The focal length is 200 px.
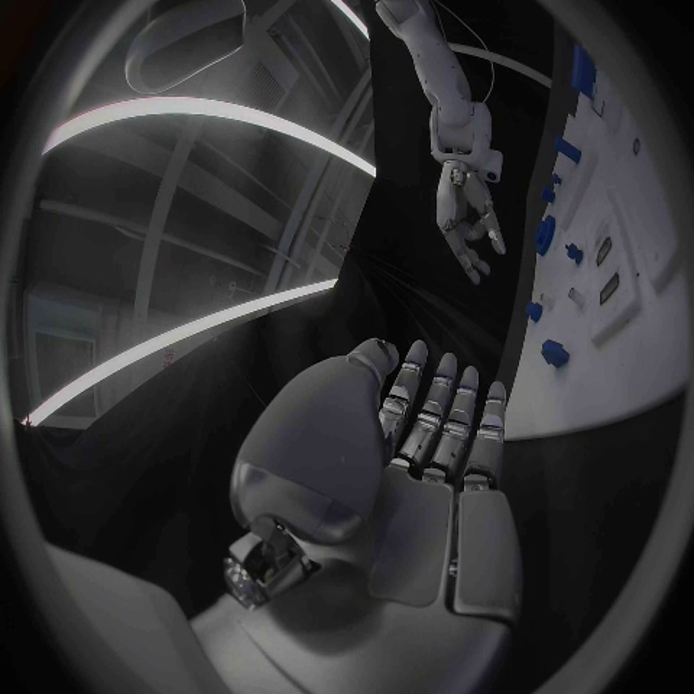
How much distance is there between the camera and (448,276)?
1.099 meters

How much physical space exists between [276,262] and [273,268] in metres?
0.071

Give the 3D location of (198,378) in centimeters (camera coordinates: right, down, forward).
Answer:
(-57.2, 8.9, 61.6)

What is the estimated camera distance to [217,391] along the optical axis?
60.4cm

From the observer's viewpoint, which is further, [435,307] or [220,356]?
[435,307]

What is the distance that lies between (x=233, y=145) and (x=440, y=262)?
202.4cm

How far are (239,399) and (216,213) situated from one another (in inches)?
69.41

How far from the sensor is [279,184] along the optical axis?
1.931m

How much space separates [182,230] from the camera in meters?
1.301

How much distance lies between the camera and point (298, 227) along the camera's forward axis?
2.449 meters

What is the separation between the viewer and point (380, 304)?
3.658 feet

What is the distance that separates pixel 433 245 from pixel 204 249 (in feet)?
6.700

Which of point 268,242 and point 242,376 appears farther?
point 268,242

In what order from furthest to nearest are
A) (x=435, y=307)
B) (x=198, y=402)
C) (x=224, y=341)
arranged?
(x=435, y=307) → (x=224, y=341) → (x=198, y=402)

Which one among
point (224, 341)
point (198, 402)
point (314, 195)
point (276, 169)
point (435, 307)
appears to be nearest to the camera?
point (198, 402)

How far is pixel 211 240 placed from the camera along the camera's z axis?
1.604 m

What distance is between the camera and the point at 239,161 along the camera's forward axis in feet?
4.701

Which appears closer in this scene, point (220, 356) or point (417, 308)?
point (220, 356)

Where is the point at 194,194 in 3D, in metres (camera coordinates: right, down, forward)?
(-1.373, -1.088, 1.215)

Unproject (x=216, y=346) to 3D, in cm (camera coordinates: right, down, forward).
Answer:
(-57.6, -0.8, 73.7)

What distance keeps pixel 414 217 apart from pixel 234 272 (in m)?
1.967

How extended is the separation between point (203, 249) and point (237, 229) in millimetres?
419

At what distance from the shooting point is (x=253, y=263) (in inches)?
85.32
